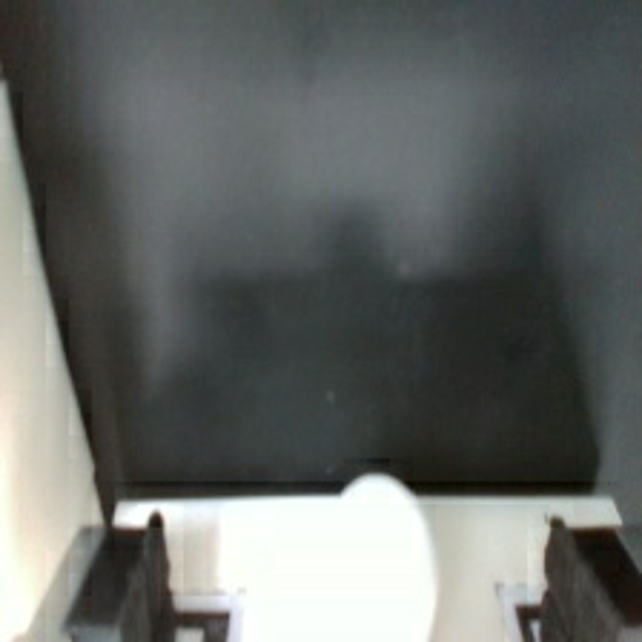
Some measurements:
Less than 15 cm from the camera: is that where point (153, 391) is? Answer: Yes
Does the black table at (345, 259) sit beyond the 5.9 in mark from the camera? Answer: No
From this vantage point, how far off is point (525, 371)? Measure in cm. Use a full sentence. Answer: The distance from the camera to point (525, 371) is 9.6 cm.
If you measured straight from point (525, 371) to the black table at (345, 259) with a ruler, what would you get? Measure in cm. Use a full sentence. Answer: In the real scene, point (525, 371) and the black table at (345, 259) are separated by 4.2 cm, point to point.
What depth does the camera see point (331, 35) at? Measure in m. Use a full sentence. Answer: The distance from the camera to point (331, 35) is 0.074 m.
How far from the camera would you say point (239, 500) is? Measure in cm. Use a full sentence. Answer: The estimated depth of point (239, 500) from the camera is 9.5 cm.
